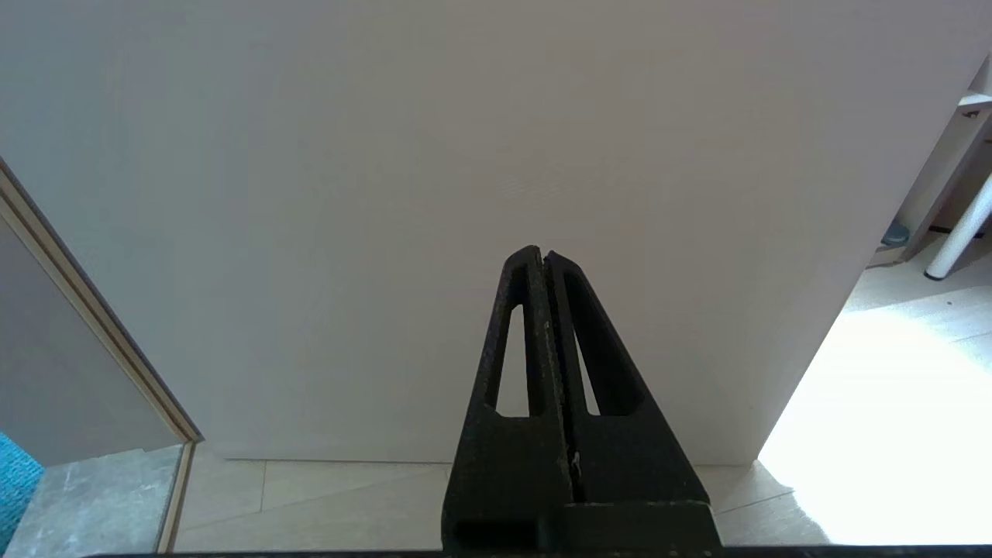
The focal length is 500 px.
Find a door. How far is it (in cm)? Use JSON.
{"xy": [465, 156], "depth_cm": 48.4}
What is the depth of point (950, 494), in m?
0.833
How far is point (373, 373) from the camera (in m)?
0.703
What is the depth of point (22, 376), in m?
0.714
